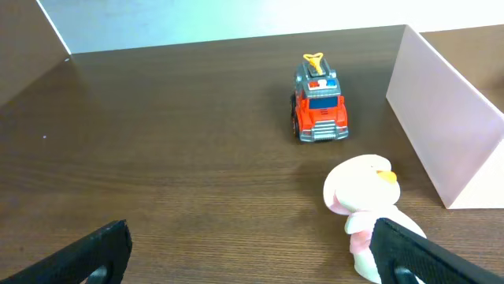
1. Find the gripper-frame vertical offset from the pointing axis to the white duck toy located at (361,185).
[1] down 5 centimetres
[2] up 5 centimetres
[1]
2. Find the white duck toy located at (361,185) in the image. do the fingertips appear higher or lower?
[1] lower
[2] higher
[1]
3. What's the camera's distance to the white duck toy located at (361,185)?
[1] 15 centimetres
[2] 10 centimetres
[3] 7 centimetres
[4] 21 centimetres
[4]
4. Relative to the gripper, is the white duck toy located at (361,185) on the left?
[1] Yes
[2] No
[2]
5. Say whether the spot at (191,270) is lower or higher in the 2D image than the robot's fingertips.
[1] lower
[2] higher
[1]
